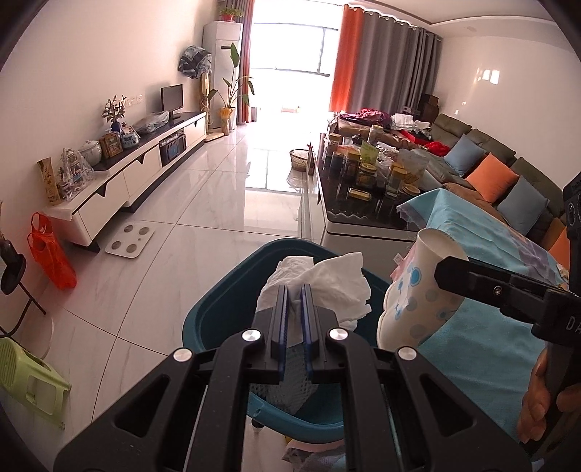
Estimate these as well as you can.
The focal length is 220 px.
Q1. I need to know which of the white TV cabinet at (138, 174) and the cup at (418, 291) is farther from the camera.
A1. the white TV cabinet

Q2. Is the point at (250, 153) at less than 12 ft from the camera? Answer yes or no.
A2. yes

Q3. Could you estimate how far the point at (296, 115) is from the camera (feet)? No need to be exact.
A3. 12 ft

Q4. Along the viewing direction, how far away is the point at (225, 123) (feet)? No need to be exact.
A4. 9 ft

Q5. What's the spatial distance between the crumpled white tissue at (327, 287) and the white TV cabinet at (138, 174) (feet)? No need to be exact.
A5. 6 ft

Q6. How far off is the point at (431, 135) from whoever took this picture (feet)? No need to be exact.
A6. 7 ft

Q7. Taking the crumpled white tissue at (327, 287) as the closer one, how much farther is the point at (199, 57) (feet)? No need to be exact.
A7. 6 ft

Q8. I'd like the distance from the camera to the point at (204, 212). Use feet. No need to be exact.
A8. 5 ft

